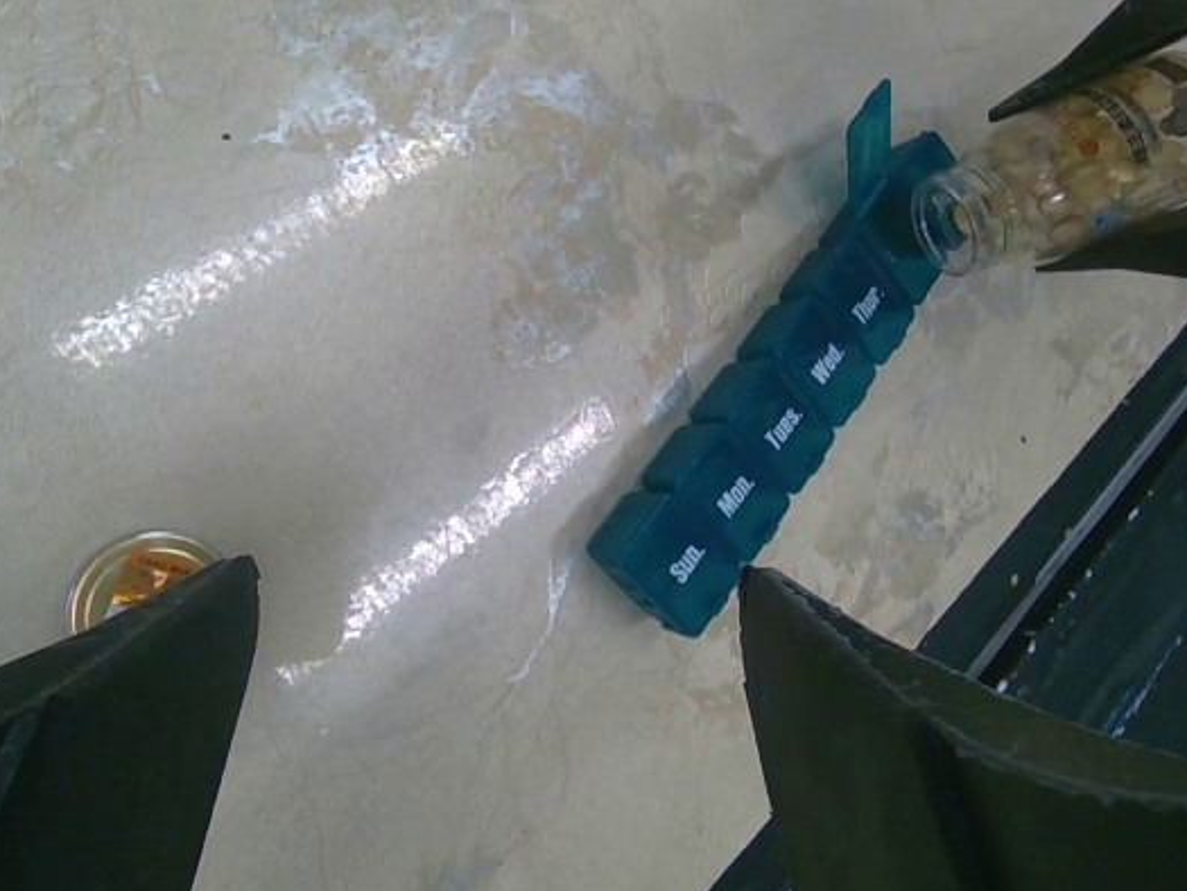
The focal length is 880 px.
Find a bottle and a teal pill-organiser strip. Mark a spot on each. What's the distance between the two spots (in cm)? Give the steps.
Bottle: pixel (1129, 148), depth: about 27.2 cm
Teal pill-organiser strip: pixel (677, 543), depth: about 26.0 cm
Gap in the image plane: about 18.8 cm
Depth gap = 27.2 - 26.0 = 1.2 cm
Distance = sqrt(gap in the image plane^2 + depth gap^2) = sqrt(18.8^2 + 1.2^2) = 18.8 cm
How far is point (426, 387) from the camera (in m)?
0.251
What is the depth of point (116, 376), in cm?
21.6
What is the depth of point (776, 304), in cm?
30.1
